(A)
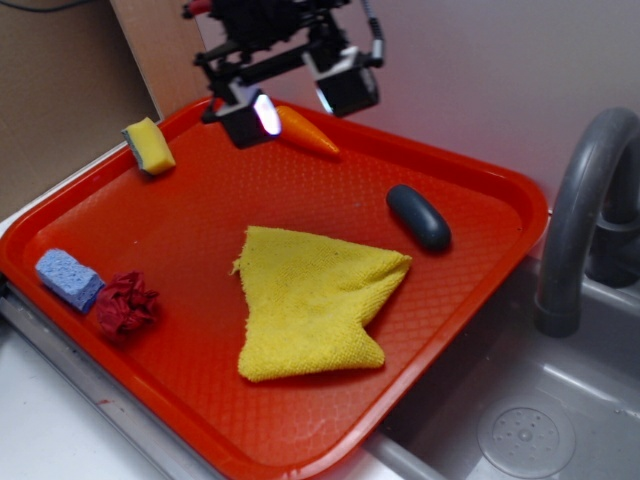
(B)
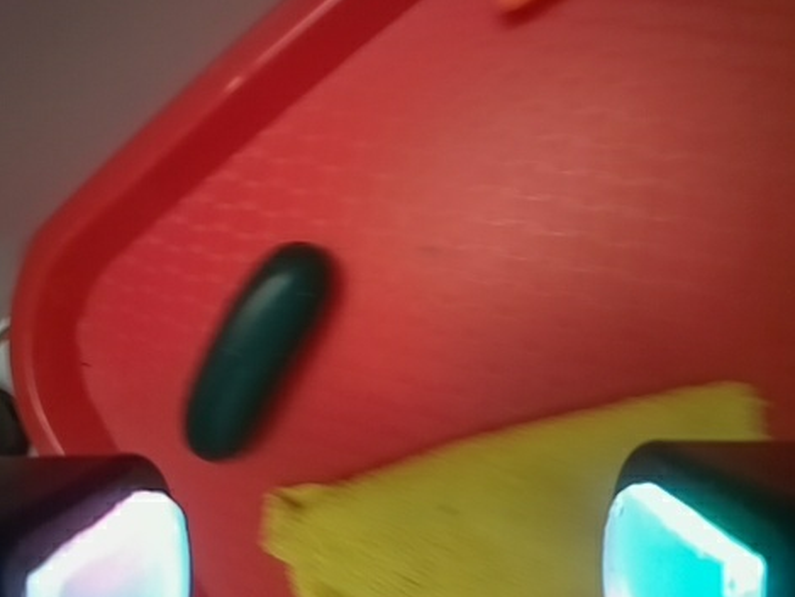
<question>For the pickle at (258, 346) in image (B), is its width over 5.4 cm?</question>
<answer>Nope</answer>
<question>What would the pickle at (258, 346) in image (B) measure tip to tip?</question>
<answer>8.0 cm</answer>
